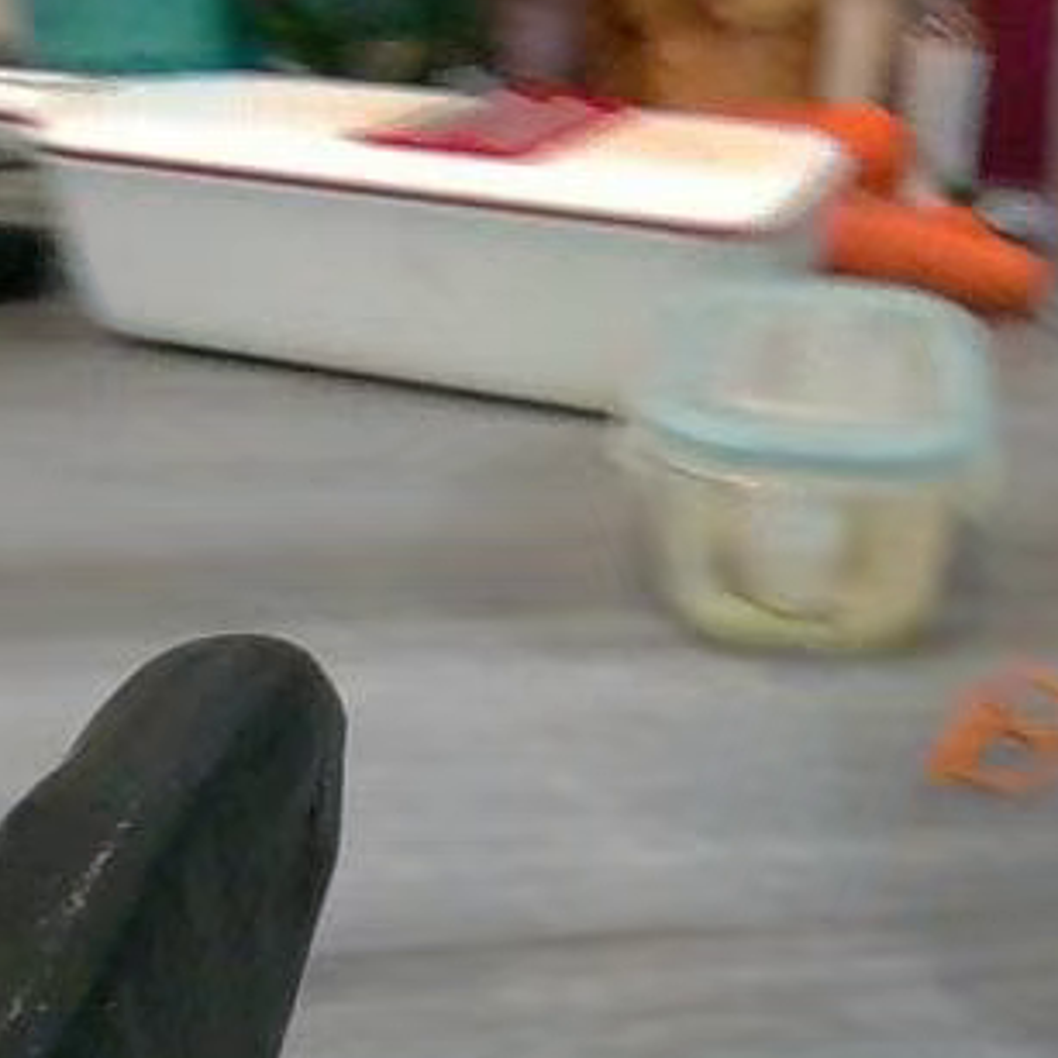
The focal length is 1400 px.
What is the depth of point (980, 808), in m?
0.223
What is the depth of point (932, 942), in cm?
19.6
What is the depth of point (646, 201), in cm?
32.5
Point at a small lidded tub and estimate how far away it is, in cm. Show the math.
Location: (815, 463)
Endpoints: (622, 466), (994, 466)
Apparent size = 994 - 622 = 372 px
Actual size ~ 6.7 cm
Distance from the camera = focal length * actual size / apparent size = 1400 * 6.7 / 372 = 25.2 cm
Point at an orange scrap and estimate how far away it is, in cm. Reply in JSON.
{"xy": [1008, 735], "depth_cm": 24.0}
